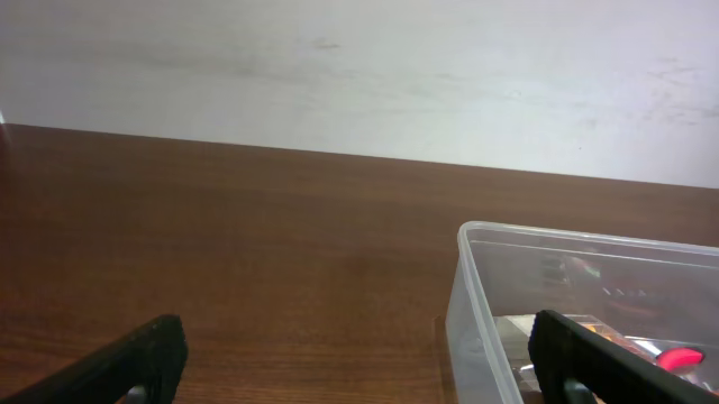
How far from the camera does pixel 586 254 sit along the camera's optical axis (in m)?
0.285

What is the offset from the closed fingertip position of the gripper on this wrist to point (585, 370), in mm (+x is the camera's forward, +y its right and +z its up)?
(-21, 47, -1)

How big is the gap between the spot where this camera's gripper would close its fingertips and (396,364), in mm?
208

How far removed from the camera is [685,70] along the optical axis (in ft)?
1.853

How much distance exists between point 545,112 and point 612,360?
61.4 cm

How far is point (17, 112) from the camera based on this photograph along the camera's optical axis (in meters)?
0.588

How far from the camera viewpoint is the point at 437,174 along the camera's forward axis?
23.23 inches

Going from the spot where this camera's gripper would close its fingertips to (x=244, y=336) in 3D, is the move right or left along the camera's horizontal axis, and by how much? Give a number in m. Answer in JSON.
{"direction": "left", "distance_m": 0.091}

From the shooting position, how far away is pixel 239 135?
1.999 feet

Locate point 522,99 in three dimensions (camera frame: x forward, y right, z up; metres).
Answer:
(0.585, 0.261, 0.167)

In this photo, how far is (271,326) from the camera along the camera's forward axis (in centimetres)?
29.8

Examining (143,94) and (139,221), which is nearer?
(139,221)

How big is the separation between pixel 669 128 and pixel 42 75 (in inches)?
40.19

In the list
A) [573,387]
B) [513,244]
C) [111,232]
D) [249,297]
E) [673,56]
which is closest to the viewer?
[573,387]

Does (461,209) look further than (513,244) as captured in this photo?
Yes

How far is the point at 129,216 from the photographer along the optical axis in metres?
0.404

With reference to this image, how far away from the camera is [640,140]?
2.034 feet

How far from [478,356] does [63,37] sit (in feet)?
2.266

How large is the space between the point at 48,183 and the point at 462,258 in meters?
0.499

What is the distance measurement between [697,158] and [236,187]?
775 mm

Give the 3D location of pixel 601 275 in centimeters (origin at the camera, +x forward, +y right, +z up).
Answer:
(29.8, 19.8, -6.0)

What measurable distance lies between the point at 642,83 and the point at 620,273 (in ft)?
1.445

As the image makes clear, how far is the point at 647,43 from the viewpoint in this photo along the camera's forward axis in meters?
0.546

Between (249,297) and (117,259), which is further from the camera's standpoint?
(117,259)

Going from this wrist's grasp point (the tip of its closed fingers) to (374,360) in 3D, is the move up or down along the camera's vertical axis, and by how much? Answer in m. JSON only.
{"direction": "down", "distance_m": 0.088}

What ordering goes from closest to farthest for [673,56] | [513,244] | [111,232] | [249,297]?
[513,244]
[249,297]
[111,232]
[673,56]

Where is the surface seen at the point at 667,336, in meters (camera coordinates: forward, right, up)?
(0.334, 0.284, -0.124)
